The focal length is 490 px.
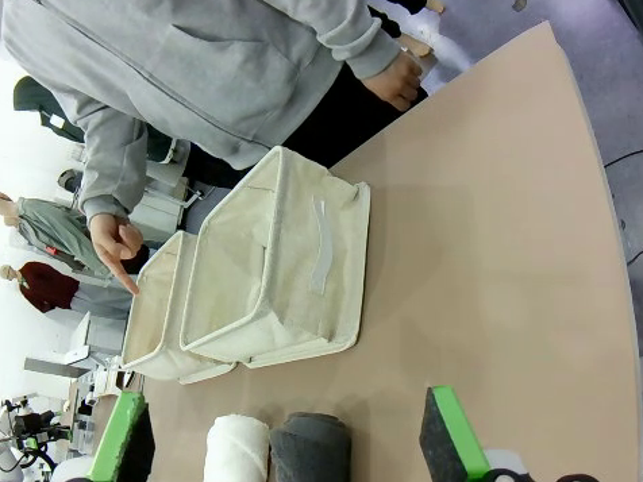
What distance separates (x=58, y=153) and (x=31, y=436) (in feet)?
19.56

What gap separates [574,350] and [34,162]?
6.92 meters

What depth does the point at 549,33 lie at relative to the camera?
44.5 cm

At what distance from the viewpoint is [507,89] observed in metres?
0.47

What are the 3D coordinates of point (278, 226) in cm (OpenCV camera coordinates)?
(-4.5, -1.6, 52.2)

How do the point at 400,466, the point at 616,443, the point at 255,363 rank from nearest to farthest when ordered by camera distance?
the point at 616,443 → the point at 400,466 → the point at 255,363

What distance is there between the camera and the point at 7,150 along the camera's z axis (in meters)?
5.42

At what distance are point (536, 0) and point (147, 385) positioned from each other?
1.81 meters

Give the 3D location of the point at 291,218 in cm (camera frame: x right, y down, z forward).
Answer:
(-3.3, -2.6, 54.1)

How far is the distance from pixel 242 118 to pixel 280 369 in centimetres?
36.5

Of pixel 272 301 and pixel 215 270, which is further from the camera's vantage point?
pixel 215 270

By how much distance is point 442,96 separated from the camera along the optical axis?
1.853 ft

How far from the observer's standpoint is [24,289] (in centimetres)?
496.7

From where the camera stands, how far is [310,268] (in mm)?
538

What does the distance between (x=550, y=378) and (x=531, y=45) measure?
0.34 meters

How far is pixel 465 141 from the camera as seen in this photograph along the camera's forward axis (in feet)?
1.67

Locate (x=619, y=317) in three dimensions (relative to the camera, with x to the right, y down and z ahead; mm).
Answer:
(217, 52, 307)

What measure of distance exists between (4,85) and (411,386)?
6.03 meters

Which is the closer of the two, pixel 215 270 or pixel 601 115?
pixel 215 270

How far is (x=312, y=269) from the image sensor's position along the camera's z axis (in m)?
0.54

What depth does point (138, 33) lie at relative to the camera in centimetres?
57.1

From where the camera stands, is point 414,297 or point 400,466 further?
point 414,297

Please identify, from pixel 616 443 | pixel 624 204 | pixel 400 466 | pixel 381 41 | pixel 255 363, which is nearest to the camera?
pixel 616 443
